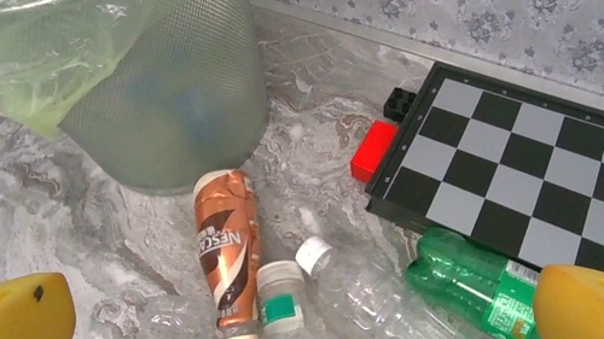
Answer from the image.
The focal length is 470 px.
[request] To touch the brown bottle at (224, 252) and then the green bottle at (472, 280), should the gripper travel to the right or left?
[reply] right
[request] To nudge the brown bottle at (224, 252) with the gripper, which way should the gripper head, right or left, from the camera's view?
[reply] left
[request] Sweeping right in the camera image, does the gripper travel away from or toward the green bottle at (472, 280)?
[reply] toward
